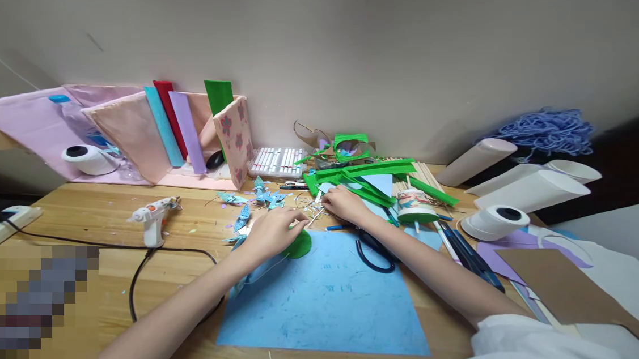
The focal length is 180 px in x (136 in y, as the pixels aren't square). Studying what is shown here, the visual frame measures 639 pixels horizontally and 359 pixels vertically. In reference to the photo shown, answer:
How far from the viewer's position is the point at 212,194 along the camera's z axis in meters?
0.42

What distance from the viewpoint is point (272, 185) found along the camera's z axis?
47.6 cm

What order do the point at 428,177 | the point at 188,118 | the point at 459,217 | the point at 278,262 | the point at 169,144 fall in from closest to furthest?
the point at 278,262
the point at 188,118
the point at 169,144
the point at 459,217
the point at 428,177

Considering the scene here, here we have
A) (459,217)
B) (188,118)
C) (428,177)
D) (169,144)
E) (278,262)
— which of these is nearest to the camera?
(278,262)

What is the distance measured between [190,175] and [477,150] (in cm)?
71.4

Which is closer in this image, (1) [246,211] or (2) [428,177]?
(1) [246,211]

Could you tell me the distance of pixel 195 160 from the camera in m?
0.41

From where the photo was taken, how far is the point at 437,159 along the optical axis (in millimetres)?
610

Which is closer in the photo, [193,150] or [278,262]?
[278,262]

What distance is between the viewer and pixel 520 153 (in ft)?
1.45

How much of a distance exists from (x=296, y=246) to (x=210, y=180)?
0.32 meters

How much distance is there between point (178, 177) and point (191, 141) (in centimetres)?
14.9

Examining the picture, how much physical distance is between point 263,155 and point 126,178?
38.2cm

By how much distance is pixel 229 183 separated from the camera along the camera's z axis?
1.479 feet

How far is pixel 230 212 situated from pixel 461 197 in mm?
623

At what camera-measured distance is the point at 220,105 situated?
0.33 meters

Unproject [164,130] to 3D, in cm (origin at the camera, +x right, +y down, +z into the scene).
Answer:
(-38.1, -16.2, 38.3)

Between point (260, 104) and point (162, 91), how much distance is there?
0.21 metres

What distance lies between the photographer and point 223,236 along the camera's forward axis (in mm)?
355

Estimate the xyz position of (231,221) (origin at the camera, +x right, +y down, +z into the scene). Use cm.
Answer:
(-20.0, 12.6, 38.1)

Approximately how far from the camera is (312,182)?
0.46 m

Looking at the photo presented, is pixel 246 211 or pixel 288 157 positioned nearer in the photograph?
pixel 246 211

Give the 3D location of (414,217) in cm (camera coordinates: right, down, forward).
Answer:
(19.2, 10.5, 41.3)
